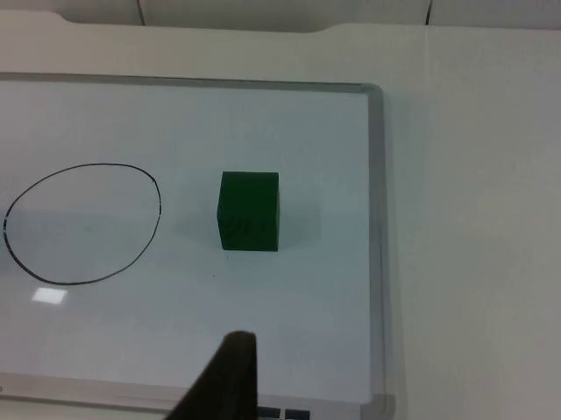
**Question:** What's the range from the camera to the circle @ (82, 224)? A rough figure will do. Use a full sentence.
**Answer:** From where the picture was taken, the circle @ (82, 224) is about 0.50 metres away.

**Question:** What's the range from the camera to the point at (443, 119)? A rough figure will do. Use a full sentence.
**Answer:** From where the picture was taken, the point at (443, 119) is about 0.57 metres away.

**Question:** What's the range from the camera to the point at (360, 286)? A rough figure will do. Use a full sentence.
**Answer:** From where the picture was taken, the point at (360, 286) is about 0.44 metres away.

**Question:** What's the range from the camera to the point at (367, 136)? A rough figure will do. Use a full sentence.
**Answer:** From where the picture was taken, the point at (367, 136) is about 0.56 metres away.

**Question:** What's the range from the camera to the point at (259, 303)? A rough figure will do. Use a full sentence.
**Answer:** From where the picture was taken, the point at (259, 303) is about 0.43 metres away.

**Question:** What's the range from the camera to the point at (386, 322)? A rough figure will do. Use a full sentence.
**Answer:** From where the picture was taken, the point at (386, 322) is about 0.42 metres away.

